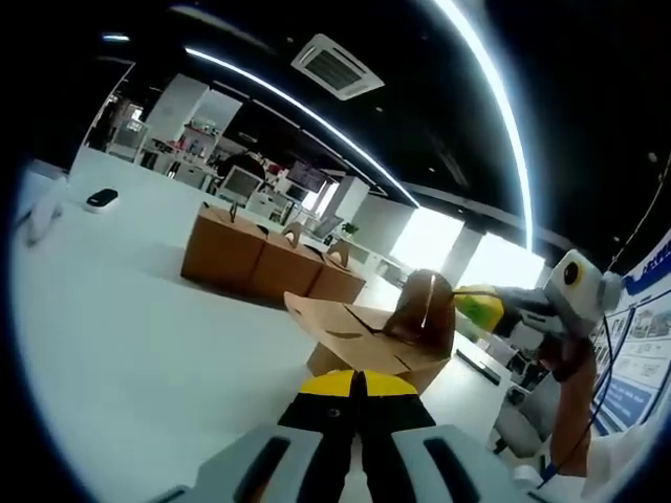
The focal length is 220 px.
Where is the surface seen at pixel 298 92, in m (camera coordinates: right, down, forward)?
(-0.919, -3.027, 2.784)

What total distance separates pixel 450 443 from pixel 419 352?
5.31 inches

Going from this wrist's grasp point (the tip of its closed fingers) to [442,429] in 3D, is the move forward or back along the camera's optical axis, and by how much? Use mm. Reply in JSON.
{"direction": "back", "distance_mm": 72}

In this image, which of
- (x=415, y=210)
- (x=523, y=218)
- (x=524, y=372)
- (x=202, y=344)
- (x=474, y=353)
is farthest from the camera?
(x=415, y=210)

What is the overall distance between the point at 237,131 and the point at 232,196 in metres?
3.98

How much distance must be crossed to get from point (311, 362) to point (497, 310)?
7.26 inches

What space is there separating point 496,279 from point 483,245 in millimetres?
804

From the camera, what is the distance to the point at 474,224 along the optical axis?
4.39 m

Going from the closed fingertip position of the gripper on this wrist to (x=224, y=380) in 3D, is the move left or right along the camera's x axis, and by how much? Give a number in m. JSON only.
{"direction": "left", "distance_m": 0.096}

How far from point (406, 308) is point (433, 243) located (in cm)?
509.0

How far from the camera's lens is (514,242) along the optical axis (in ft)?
12.18

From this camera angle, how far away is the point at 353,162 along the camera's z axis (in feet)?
16.63

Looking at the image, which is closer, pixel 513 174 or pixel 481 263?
pixel 513 174

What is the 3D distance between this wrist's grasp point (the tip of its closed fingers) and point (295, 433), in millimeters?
73

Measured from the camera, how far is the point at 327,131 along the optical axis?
4.03 m

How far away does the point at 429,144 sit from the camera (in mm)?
2915

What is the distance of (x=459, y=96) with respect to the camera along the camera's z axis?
1632 millimetres

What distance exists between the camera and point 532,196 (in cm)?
201.8

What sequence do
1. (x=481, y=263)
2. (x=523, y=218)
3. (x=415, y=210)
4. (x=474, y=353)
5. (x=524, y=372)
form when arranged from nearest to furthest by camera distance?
1. (x=474, y=353)
2. (x=524, y=372)
3. (x=523, y=218)
4. (x=481, y=263)
5. (x=415, y=210)

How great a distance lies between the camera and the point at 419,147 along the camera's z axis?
10.339 feet

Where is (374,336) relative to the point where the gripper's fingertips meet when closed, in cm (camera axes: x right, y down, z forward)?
(2.1, 0.3, 4.7)

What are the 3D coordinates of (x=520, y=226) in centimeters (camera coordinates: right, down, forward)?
(309.4, -80.0, 315.3)

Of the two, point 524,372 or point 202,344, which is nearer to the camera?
point 202,344

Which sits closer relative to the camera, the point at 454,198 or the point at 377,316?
the point at 377,316

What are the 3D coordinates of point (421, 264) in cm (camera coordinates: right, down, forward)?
(160.2, -13.2, 492.1)

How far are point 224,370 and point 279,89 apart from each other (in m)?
4.14

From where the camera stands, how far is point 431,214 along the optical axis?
5060 mm
